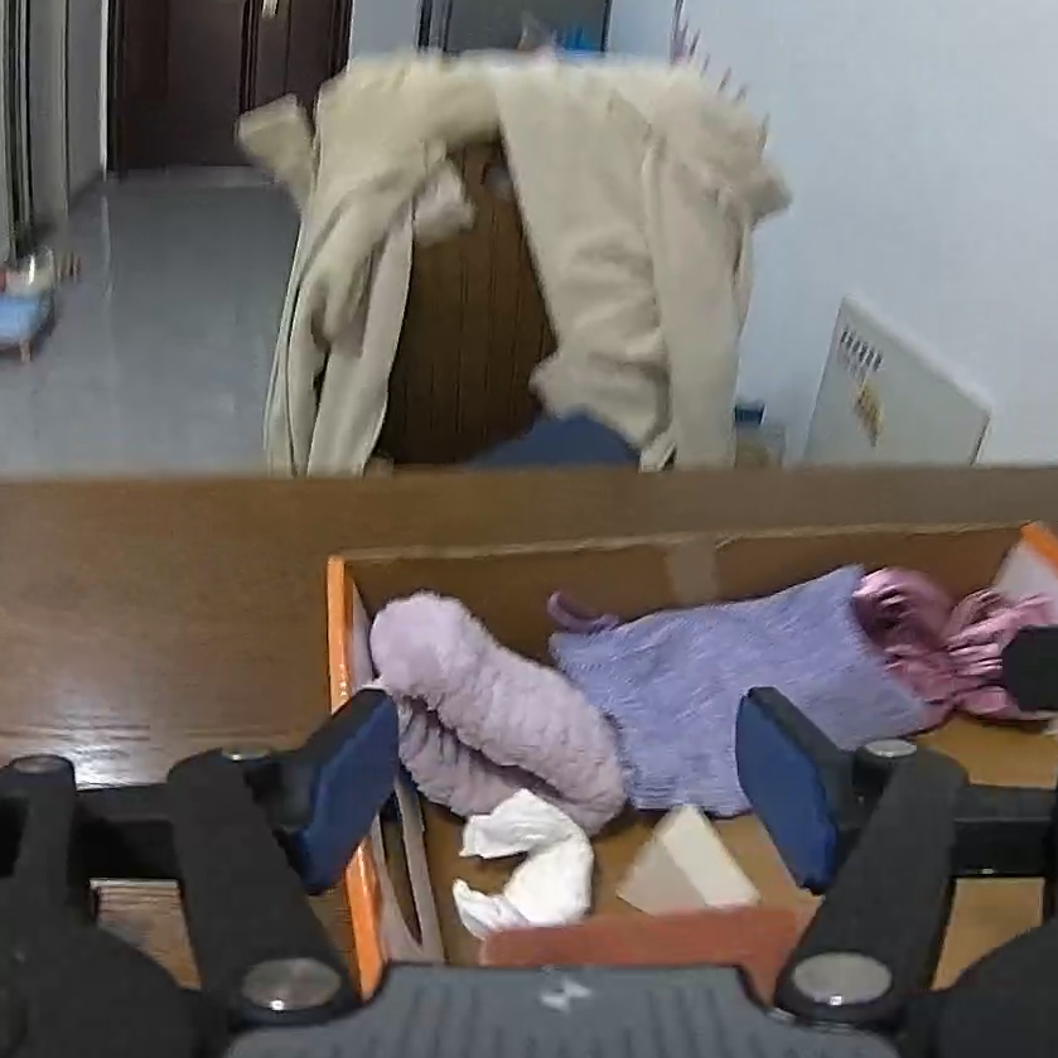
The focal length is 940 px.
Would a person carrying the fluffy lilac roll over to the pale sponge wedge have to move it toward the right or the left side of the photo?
Right.

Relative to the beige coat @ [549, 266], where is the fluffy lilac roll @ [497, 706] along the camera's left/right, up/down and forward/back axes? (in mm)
Left: 1 millimetre / down: 303 millimetres / back: 702 millimetres.

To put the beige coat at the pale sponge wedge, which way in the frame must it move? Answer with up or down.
Down.

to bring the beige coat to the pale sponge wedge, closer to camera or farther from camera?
Closer.

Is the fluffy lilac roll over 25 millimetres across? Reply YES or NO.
YES.

